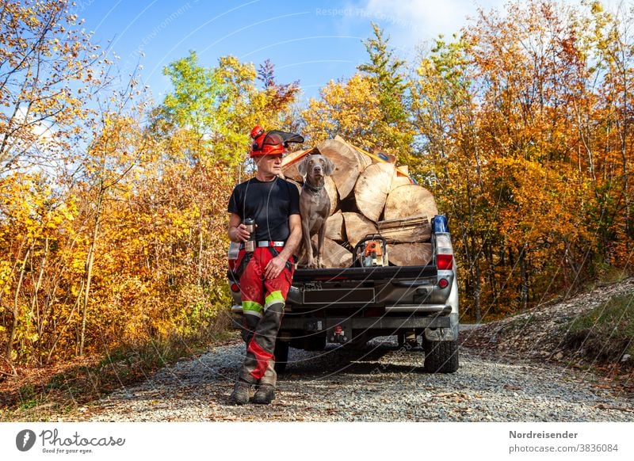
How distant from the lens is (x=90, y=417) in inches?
164

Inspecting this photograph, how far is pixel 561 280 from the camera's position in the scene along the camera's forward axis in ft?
50.3

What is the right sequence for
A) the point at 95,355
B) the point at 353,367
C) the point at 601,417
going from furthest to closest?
the point at 95,355
the point at 353,367
the point at 601,417

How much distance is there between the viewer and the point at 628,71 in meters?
15.7

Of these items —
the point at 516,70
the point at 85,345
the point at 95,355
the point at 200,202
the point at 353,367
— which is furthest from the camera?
the point at 516,70

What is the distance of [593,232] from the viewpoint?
14.4m

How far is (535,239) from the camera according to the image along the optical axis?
1589 centimetres

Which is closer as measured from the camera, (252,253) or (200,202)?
(252,253)

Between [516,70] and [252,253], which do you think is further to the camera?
[516,70]

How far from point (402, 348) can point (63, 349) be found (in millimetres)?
6136

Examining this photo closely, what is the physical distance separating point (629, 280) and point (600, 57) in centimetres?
913

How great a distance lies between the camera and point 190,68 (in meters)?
14.6

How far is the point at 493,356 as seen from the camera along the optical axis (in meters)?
8.70

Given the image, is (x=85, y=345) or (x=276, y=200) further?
(x=85, y=345)

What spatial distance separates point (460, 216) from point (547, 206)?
15.3 feet

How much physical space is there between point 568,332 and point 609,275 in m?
5.44

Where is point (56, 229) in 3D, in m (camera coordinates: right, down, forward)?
(-4.22, -0.02, 9.21)

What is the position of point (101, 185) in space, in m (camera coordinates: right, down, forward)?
(-3.74, -0.78, 9.84)

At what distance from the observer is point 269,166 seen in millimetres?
4766

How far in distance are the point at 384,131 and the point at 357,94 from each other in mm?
1575

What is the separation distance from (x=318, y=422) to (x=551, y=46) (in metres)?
17.7

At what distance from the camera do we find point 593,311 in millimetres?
8664

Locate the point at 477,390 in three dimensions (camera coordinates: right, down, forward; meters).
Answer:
(1.39, 1.39, 4.93)
